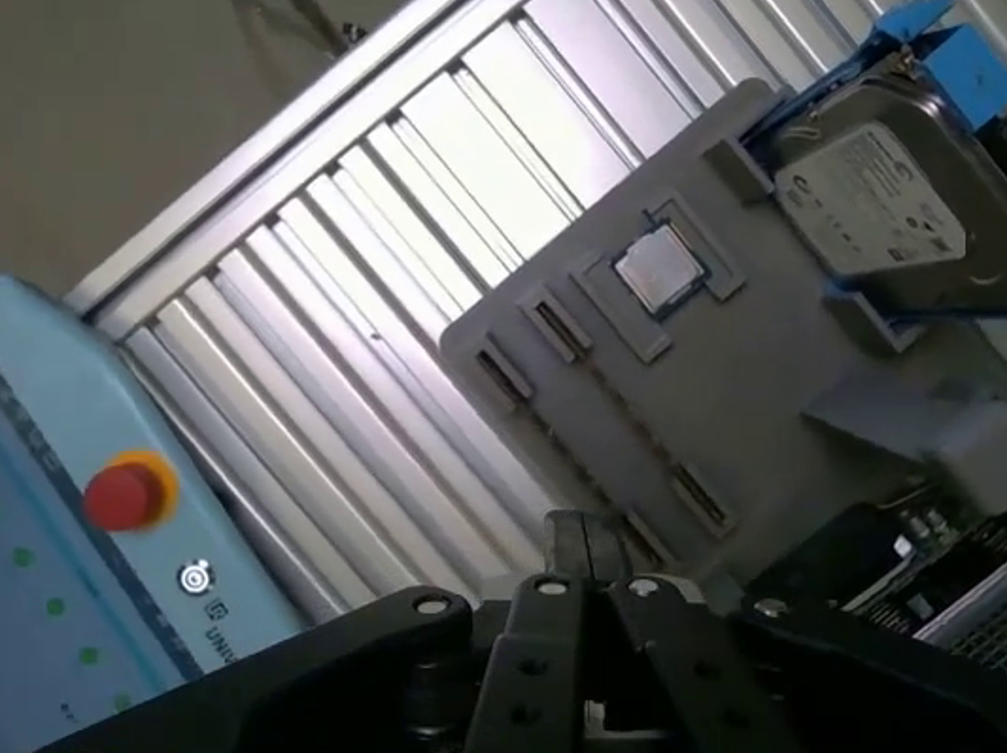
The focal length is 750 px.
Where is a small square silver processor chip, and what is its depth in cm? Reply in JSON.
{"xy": [660, 267], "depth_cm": 35.5}
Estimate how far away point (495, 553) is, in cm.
37.9
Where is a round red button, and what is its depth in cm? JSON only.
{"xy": [125, 493], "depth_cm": 32.3}
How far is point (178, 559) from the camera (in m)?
0.344
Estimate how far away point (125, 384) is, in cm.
34.4
